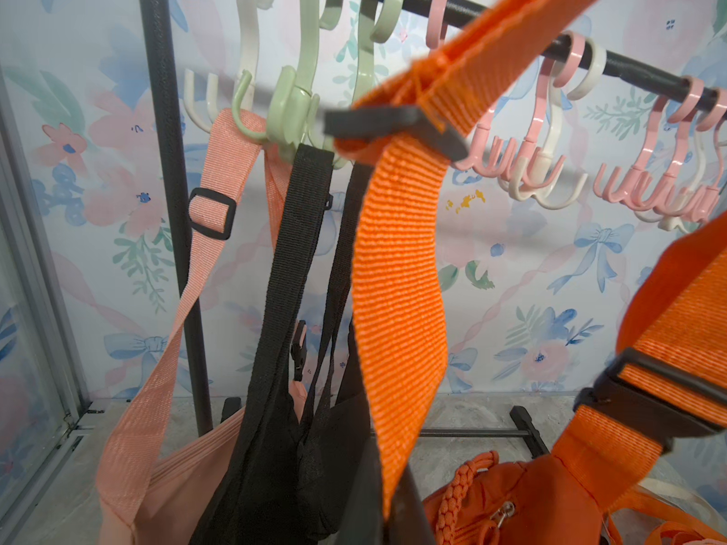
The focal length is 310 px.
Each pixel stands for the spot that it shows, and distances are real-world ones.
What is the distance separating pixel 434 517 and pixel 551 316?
0.600 metres

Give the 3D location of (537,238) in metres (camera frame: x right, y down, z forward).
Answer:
(0.345, -0.063, 0.581)

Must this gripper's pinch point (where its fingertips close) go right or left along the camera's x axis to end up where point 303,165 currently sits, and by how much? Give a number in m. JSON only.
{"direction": "left", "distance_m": 0.047}

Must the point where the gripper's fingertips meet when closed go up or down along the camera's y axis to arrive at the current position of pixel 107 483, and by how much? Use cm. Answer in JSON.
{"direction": "down", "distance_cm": 8.7}

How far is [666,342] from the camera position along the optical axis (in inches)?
4.51

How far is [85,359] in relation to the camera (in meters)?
0.530

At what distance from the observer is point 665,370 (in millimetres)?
115

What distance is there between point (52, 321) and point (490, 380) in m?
0.820

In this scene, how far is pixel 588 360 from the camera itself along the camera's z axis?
755mm

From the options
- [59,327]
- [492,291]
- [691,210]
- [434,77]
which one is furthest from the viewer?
[492,291]

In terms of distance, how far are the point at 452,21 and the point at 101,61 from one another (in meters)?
0.399

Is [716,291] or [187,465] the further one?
[187,465]

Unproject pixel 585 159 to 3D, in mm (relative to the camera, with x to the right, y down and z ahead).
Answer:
(405, -192, 528)

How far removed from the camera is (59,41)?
363 mm

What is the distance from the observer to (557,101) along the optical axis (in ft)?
0.861

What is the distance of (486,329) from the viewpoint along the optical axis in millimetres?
658

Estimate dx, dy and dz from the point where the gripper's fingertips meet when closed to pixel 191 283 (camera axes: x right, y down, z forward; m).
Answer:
(-0.131, -0.044, 0.137)

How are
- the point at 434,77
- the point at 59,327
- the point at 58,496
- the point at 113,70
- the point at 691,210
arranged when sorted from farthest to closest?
the point at 59,327 > the point at 58,496 > the point at 113,70 > the point at 691,210 > the point at 434,77

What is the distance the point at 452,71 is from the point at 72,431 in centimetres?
71.0

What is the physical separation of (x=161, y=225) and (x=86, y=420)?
33.5cm

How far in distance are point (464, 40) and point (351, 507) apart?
97mm

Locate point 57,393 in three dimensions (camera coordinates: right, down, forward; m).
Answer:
(-0.481, 0.179, 0.513)

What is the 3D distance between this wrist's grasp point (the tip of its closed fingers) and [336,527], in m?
0.347

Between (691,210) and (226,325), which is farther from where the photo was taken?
(226,325)

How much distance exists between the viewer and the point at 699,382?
11.0 centimetres

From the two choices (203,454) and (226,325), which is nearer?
(203,454)

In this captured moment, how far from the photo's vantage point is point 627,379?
0.125 metres
